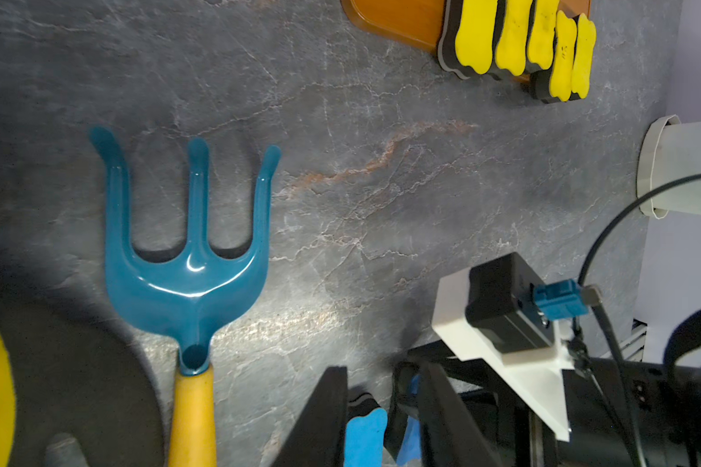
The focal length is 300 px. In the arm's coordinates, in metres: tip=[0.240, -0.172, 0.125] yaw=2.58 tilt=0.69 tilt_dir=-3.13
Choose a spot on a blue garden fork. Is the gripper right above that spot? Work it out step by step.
Blue garden fork: at (179, 297)
Spot straight below the gripper: (275, 280)
Gap right in the picture ≈ -0.050 m
Gap up in the picture ≈ 0.004 m
Picture right, in the arm's axes = (cos(yaw), sin(yaw)) = (cos(2.58), sin(2.58)) = (-0.846, 0.533)
Picture up, in the arm's axes = (-sin(yaw), cos(yaw)) = (-0.533, -0.846)
Move = gap right × picture right + gap up × picture up = -0.050 × (-0.846, 0.533) + 0.004 × (-0.533, -0.846) = (0.040, -0.030) m
Target = tip + move = (0.240, -0.172) + (0.040, -0.030) = (0.280, -0.202) m
Distance to move = √(0.040² + (-0.030)²) = 0.050 m
Lined up (within 0.02 m)? 0.050 ≥ 0.02, so no
